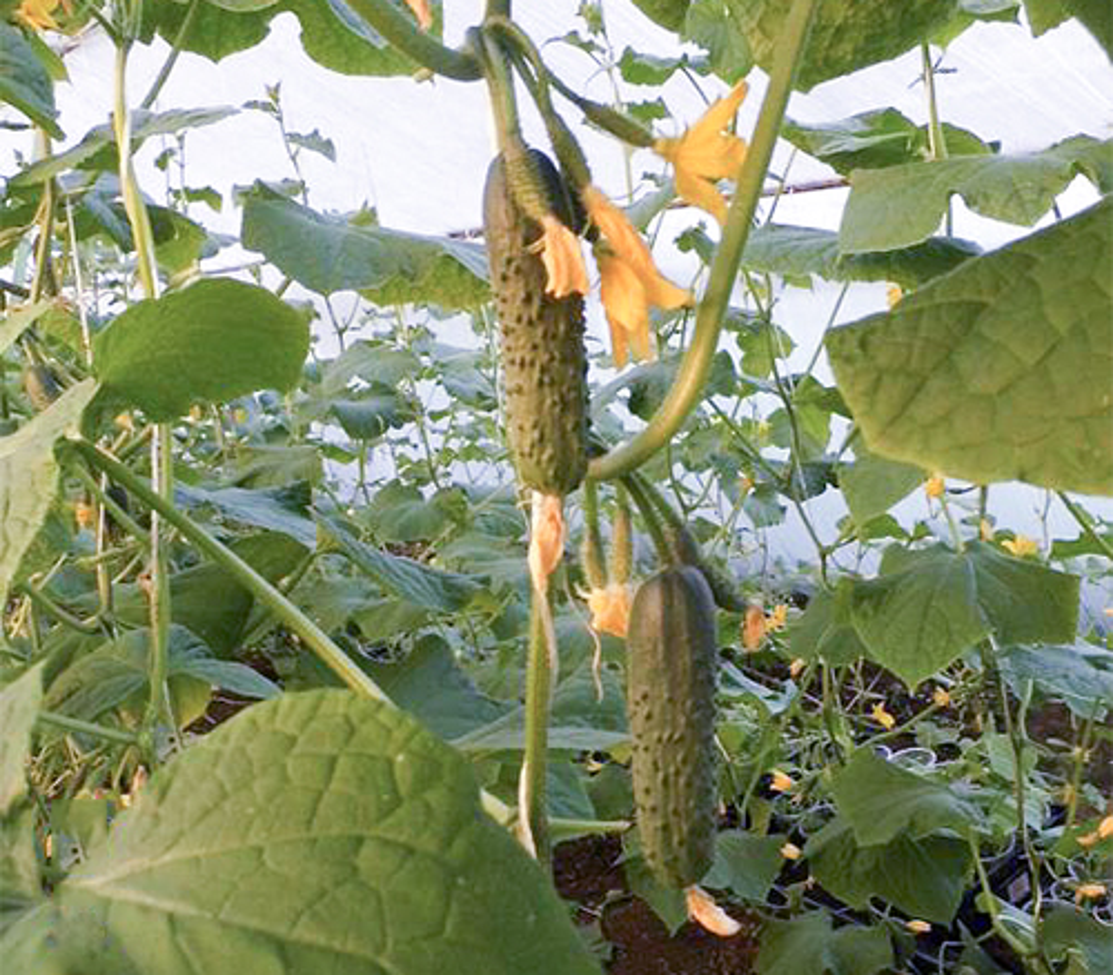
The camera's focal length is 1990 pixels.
Query: Of the young leaf seen at (361, 254) and the flower petal seen at (624, 308), which has the smaller depth?
Result: The flower petal is closer to the camera.
Query: I want to know how far the green cucumber seen at (537, 337) is from the camera. (in mm) A rough figure will do.
Result: I'd say 636 millimeters.
Query: Out of pixel (156, 798) and pixel (933, 637), which is closer in?
Result: Pixel (156, 798) is nearer the lens.
Query: Not the pixel distance, the real one: how far is the young leaf seen at (361, 254) from the flower petal seen at (624, 308)? (in mm) A rough figure will do.
Result: Looks like 301 millimeters.
Query: How far off is the green cucumber seen at (537, 337) from pixel (156, 798)? (in mm) A rough figure will do.
Result: I'd say 186 millimeters.
Query: Find the distance between the yellow flower seen at (628, 279) and pixel (1105, 357). (in mm) A rough figure will do.
Result: roughly 149 millimeters
Query: Say whether the yellow flower seen at (628, 279) is located less than 1400 millimeters from the camera that shot this. Yes or no?
Result: Yes.
